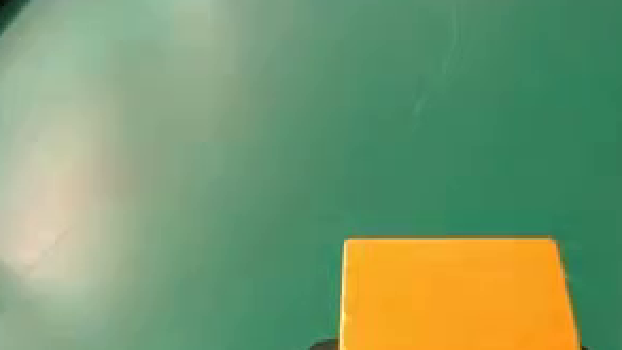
farthest of the surface at (557, 51) and the surface at (606, 168): The surface at (557, 51)
the surface at (253, 223) depth: 10.0 inches
depth to the surface at (544, 128): 9.0 inches
farthest of the surface at (139, 94) and the surface at (383, 225): The surface at (139, 94)
camera range to the surface at (591, 41): 9.6 inches
distance from the surface at (383, 225) to the surface at (139, 94): 6.1 inches
